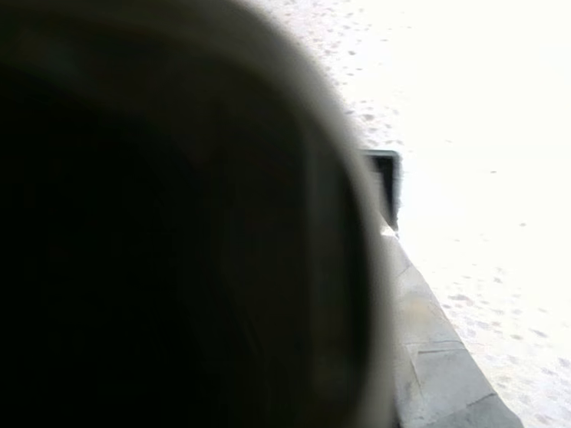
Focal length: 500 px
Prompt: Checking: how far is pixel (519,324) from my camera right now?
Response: Somewhere near 26.4 cm.

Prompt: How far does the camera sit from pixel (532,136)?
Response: That's 29.2 cm.

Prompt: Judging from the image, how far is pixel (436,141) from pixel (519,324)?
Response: I'd say 11.0 cm.

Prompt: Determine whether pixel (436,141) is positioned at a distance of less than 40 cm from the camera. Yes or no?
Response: yes

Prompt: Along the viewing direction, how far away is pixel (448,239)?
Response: Maybe 27.7 cm.

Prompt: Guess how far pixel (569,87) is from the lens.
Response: About 30.0 cm from the camera.

